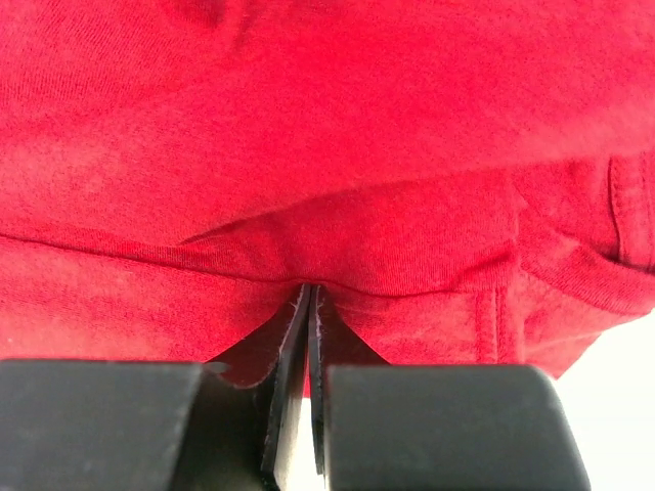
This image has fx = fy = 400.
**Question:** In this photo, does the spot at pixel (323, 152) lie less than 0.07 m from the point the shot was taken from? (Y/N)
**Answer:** N

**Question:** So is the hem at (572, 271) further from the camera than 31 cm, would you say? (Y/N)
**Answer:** N

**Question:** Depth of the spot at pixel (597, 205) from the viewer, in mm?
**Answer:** It's about 128 mm away.

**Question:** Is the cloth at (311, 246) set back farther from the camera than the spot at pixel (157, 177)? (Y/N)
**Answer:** Y

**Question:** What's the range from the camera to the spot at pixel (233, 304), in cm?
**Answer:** Looks like 13.7 cm.

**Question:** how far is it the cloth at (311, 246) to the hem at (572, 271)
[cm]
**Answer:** Just about 8.8 cm.

